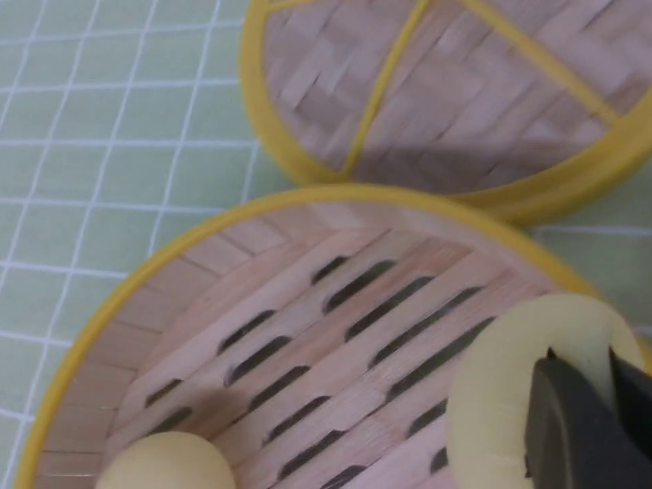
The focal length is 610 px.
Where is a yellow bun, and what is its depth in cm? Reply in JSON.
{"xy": [173, 460], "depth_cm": 22.1}
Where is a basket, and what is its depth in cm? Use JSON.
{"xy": [499, 104], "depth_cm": 26.4}
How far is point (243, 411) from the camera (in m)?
0.25
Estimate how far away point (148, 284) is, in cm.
24.2
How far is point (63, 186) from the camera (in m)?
0.38
